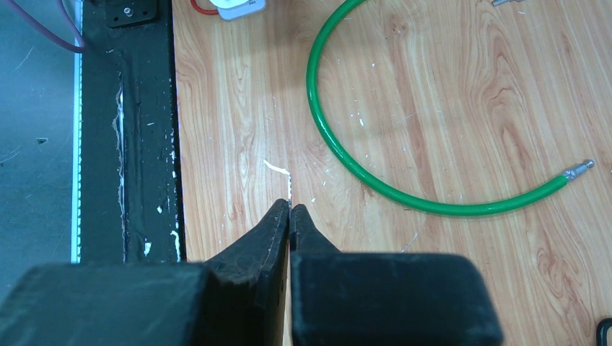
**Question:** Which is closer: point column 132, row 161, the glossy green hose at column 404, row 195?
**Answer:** the glossy green hose at column 404, row 195

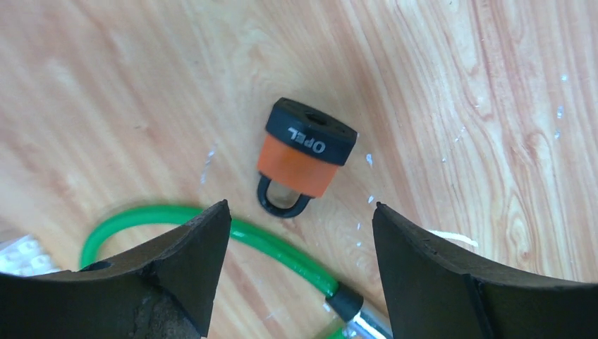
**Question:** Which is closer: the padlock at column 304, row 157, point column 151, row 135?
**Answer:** the padlock at column 304, row 157

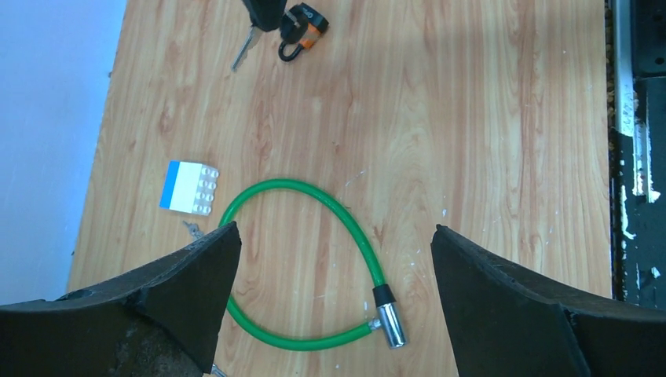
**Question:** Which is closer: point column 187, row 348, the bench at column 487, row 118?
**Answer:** point column 187, row 348

